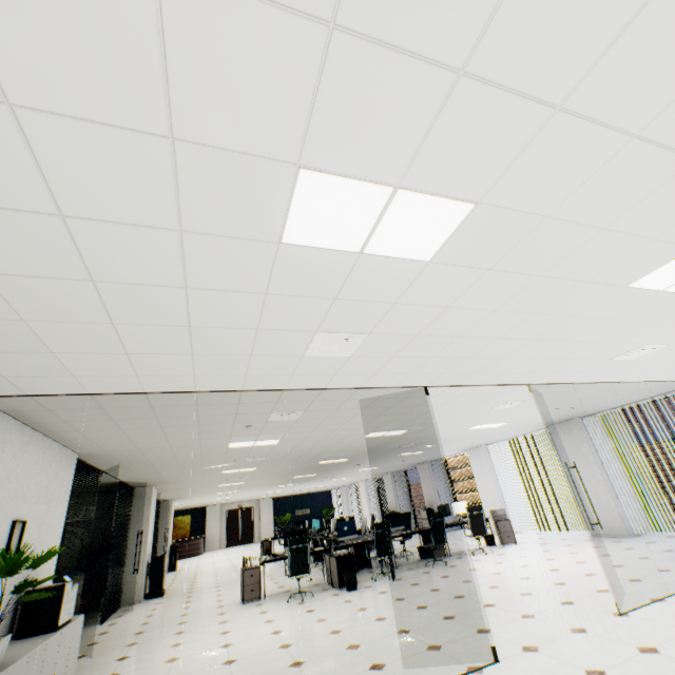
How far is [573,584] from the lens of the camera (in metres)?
5.52

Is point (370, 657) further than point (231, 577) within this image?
No

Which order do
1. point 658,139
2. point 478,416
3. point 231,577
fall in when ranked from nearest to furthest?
point 658,139, point 478,416, point 231,577

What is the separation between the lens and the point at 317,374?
384 centimetres

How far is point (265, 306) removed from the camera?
8.03ft

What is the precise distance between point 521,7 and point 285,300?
182cm

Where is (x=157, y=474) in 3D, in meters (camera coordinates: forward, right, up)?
(8.71, -4.64, -3.53)

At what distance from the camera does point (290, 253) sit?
6.52 ft

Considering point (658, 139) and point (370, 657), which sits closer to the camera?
point (658, 139)

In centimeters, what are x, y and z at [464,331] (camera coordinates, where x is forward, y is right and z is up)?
(331, 125, 6)

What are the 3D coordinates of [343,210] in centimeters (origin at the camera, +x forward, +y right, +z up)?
(175, 3, 66)

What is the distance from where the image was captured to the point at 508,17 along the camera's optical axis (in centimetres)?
111

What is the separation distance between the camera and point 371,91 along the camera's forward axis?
4.13 ft

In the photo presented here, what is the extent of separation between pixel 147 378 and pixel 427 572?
796cm

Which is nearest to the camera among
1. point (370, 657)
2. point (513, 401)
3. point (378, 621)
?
point (370, 657)

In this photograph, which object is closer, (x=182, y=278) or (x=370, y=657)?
(x=182, y=278)

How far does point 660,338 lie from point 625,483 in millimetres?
7272

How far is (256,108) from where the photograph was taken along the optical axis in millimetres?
1258

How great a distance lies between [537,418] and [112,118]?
10148 millimetres

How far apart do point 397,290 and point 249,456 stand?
6.97 meters

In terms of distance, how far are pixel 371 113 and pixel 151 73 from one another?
78cm

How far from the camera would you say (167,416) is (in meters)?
4.46

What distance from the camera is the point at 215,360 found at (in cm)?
314
